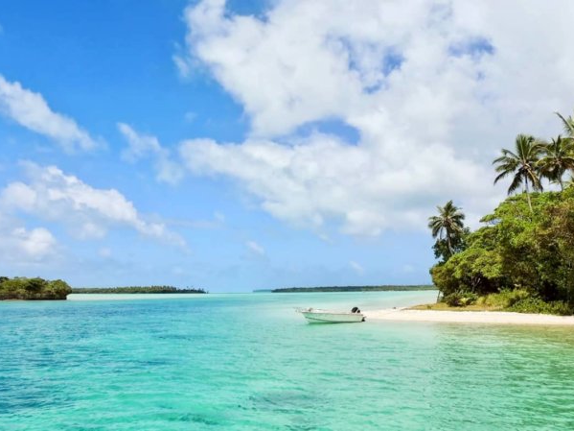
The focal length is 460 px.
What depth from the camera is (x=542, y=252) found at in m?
37.5

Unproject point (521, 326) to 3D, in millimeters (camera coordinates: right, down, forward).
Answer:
(16562, 7885, 33693)

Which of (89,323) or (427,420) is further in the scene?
(89,323)

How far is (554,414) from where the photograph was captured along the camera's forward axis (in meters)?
12.5

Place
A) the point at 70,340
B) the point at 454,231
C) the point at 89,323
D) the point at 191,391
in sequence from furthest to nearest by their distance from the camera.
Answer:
the point at 454,231 > the point at 89,323 > the point at 70,340 > the point at 191,391

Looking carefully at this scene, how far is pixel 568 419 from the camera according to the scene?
1206 cm

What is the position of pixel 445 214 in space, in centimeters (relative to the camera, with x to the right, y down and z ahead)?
(2357, -13, 7049)

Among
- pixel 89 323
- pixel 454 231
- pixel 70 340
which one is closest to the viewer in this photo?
pixel 70 340

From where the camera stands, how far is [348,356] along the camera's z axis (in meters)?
22.5

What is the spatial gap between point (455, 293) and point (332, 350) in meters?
33.8

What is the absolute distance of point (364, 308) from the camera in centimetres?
7098

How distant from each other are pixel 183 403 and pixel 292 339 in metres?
17.0

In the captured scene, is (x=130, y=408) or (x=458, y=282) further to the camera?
(x=458, y=282)

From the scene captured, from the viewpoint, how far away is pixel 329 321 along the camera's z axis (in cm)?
4038

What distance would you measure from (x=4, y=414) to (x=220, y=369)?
9.09 metres

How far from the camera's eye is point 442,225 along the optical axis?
71.0m

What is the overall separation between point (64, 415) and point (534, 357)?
1908 centimetres

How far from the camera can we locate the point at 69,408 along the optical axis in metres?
13.6

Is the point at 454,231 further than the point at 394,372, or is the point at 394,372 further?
the point at 454,231

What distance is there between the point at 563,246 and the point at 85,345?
113 ft

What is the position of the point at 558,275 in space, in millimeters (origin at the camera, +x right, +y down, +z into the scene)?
(21716, 4785, 38436)

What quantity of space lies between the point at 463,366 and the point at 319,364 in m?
5.96

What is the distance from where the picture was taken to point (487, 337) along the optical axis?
1122 inches
